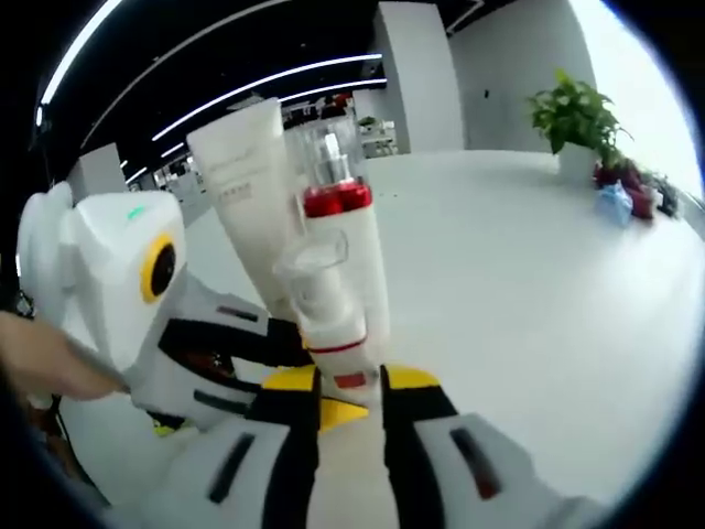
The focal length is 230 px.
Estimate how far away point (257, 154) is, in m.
0.106
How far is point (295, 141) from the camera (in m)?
0.109
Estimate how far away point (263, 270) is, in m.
0.139
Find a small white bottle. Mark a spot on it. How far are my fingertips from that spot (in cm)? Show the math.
Where the fingertips would meet: at (369, 357), depth ≈ 12.8 cm
Small white bottle: at (328, 313), depth ≈ 8.9 cm
Forward = object depth - fingertip depth = 8.9 - 12.8 = -3.9 cm
Right of the fingertips ≈ -2.0 cm
Down from the fingertips ≈ -3.5 cm
Distance = √(forward² + right² + down²) = √((-3.9)² + (-2.0)² + (-3.5)²) = 5.6 cm
